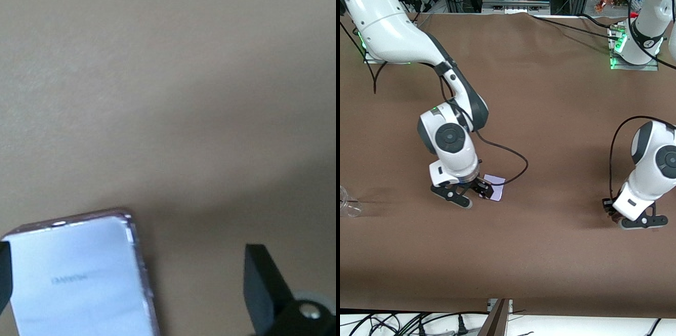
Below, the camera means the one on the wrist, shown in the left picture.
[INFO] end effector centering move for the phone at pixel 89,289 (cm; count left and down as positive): 2.5, 4.0
